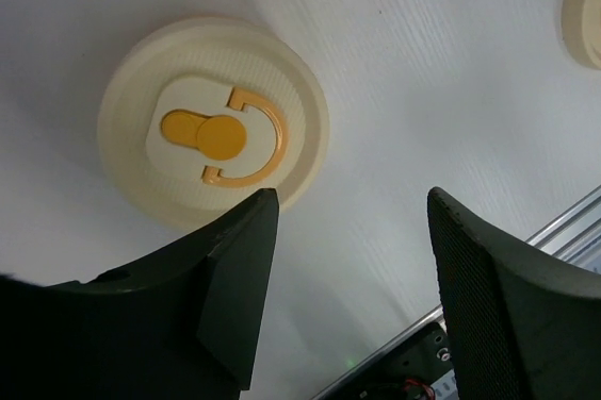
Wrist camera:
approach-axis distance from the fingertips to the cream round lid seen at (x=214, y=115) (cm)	7
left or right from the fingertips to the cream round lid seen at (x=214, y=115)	left
